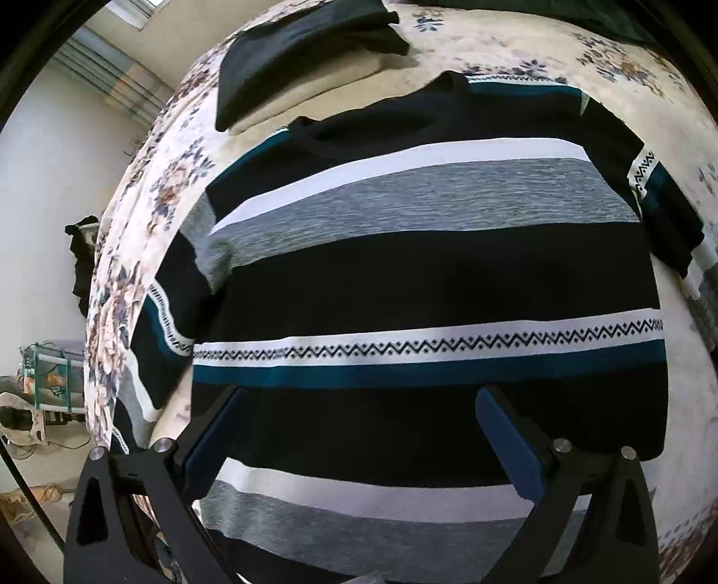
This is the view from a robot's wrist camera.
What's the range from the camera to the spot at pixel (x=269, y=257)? 25.0 centimetres
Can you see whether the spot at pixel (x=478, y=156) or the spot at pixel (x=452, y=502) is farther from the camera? the spot at pixel (x=478, y=156)
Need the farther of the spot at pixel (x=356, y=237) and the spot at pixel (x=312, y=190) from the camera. the spot at pixel (x=312, y=190)
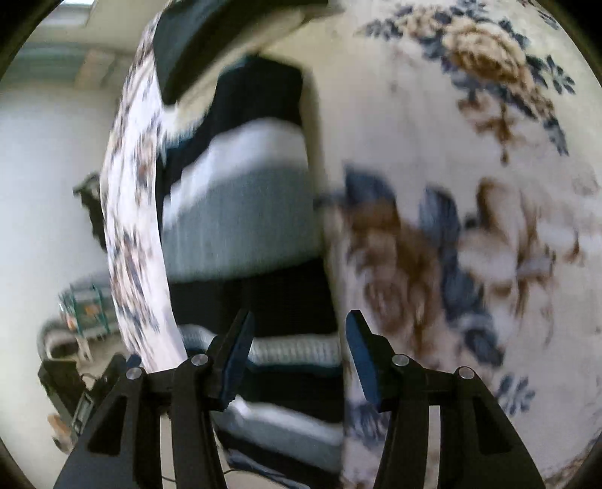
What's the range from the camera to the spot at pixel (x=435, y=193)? 11.4 centimetres
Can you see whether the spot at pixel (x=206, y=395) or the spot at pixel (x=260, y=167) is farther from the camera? the spot at pixel (x=260, y=167)
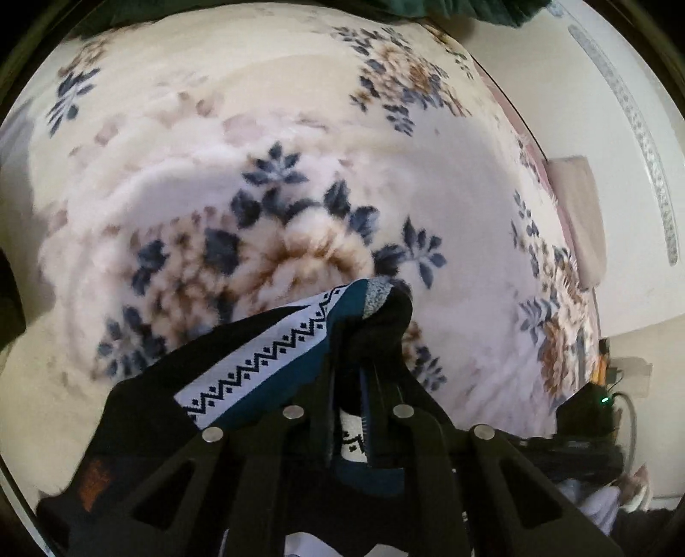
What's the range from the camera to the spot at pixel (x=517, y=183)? 31.8 centimetres
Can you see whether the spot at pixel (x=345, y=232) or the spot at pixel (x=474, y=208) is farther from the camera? the spot at pixel (x=474, y=208)
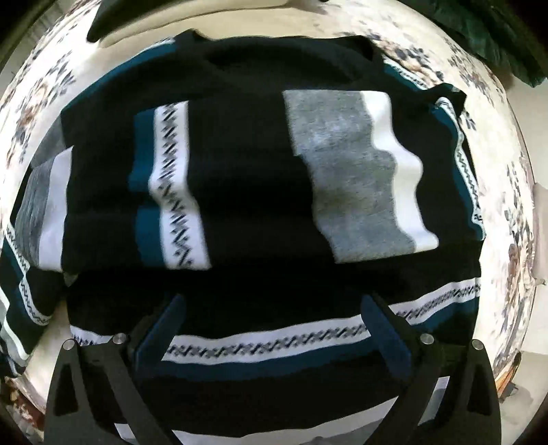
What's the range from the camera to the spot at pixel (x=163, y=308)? 9.1 centimetres
